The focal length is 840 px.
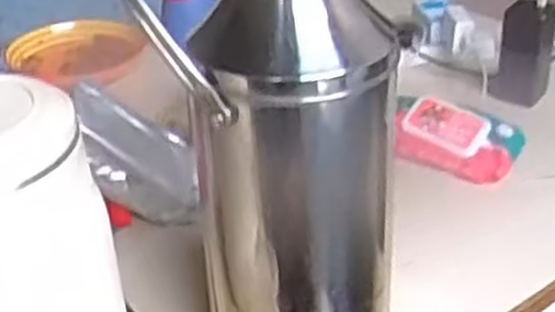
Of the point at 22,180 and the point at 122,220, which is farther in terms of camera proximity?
the point at 122,220

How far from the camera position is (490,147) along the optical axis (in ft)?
3.222

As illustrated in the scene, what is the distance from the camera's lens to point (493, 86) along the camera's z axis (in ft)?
3.812

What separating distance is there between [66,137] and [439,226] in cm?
55.1

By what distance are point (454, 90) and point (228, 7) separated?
0.727 meters

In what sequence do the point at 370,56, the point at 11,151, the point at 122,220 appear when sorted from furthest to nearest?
the point at 122,220 > the point at 370,56 > the point at 11,151

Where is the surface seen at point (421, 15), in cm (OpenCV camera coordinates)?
(21.5, -20.9, 124.2)

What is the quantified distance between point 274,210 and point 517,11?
0.588 meters

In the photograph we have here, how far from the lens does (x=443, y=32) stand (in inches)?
47.01

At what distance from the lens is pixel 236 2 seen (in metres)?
0.547

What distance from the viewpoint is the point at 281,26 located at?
1.820ft

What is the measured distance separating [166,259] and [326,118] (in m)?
0.391

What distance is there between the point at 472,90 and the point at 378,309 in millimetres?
587

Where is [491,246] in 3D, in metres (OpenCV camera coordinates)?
(0.238, 0.100, 0.939)

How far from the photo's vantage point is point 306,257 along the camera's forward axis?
0.630 meters

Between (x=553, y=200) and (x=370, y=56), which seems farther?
(x=553, y=200)

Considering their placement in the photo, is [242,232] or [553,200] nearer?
[242,232]

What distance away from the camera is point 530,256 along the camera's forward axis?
932mm

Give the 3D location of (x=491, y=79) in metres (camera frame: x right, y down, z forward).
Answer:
(0.296, -0.106, 1.154)

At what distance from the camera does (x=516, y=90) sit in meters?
1.115

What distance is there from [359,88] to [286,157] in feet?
0.235

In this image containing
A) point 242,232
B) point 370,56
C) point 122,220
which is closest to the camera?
point 370,56

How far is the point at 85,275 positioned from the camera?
53.6 centimetres
